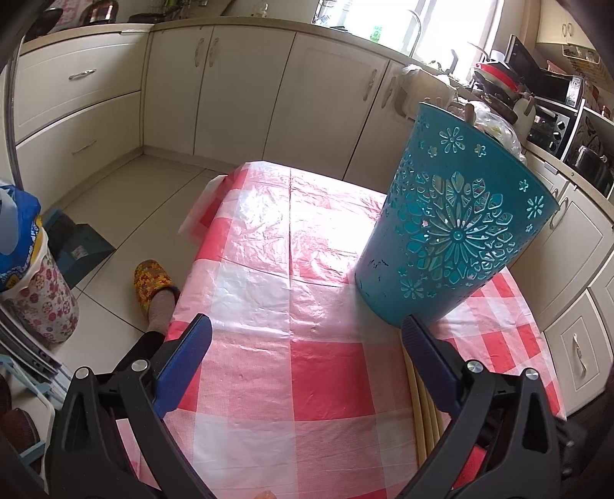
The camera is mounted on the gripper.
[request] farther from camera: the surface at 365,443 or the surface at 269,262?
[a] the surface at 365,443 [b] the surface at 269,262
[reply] [b]
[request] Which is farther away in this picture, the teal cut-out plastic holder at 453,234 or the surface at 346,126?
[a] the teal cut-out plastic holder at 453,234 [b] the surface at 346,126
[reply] [b]
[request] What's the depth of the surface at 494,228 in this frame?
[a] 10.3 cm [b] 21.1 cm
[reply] [a]
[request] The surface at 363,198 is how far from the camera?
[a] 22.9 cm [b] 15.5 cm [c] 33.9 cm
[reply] [c]
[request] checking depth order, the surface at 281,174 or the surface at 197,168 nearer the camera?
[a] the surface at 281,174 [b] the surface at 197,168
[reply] [a]
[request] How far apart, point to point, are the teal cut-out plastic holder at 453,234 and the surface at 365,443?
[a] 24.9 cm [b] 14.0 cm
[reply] [b]
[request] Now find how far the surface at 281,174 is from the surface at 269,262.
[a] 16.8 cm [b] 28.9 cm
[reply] [a]
